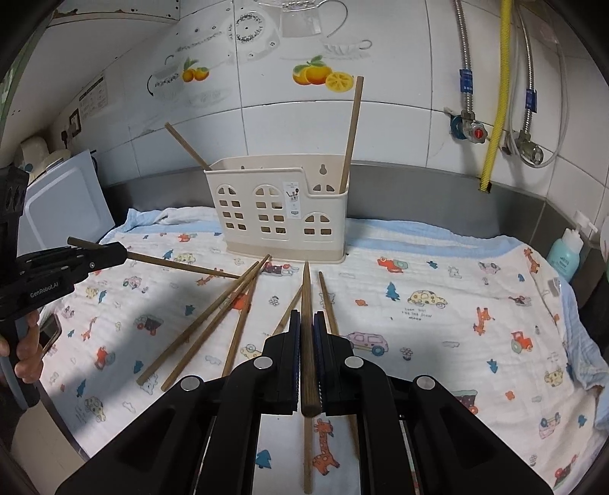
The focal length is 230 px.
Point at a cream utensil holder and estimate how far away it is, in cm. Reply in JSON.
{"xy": [278, 213], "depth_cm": 30.1}
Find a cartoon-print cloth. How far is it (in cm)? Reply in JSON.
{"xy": [438, 305], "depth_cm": 25.9}
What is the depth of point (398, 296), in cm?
28.1
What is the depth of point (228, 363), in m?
0.217
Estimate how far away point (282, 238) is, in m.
0.327
